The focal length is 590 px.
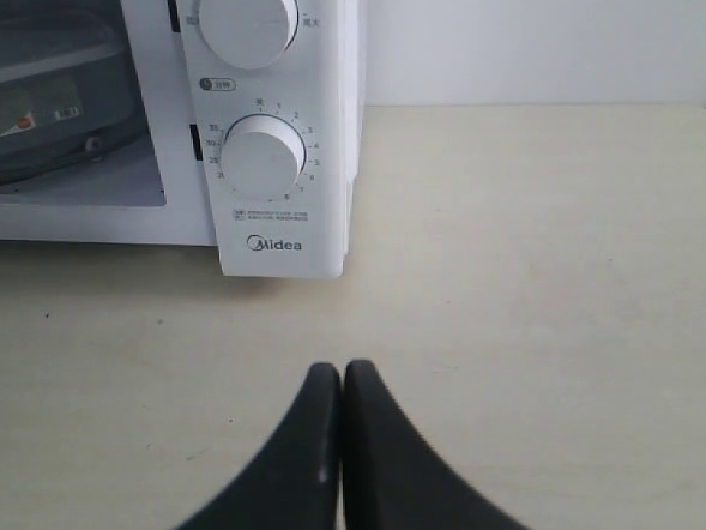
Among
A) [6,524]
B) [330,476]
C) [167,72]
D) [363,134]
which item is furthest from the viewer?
[363,134]

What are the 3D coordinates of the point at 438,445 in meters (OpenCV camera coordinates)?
(0.044, 0.092, 0.308)

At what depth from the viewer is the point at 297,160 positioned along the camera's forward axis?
317 mm

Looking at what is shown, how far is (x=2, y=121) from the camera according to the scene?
1.366ft

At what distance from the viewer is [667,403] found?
32.8 centimetres

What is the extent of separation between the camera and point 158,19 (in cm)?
30.9

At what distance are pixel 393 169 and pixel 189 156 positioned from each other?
224 mm

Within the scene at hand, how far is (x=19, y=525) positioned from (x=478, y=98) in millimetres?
558

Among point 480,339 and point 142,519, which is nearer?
point 142,519

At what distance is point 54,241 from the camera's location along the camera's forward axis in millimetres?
453

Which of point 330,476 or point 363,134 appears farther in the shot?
point 363,134

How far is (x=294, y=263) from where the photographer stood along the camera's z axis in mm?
378

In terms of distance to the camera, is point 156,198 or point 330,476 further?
point 156,198

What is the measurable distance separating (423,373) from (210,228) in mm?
174

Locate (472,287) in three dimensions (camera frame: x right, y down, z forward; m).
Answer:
(0.082, 0.015, 0.407)

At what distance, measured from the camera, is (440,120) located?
2.049 ft

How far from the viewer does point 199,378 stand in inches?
13.57

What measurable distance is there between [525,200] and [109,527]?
0.379 m

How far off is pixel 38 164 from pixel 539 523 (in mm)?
407

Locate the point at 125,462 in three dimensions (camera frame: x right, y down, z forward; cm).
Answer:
(-11.5, 9.9, 30.2)

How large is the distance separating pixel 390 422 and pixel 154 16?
0.289m

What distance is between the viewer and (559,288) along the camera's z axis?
40.5cm

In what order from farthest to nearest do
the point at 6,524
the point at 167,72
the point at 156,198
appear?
the point at 156,198 > the point at 167,72 > the point at 6,524
